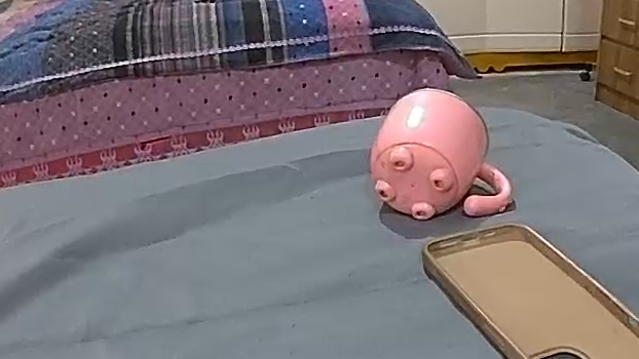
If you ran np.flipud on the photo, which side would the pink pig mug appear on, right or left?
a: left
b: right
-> b: right
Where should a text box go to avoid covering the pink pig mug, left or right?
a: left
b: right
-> a: left
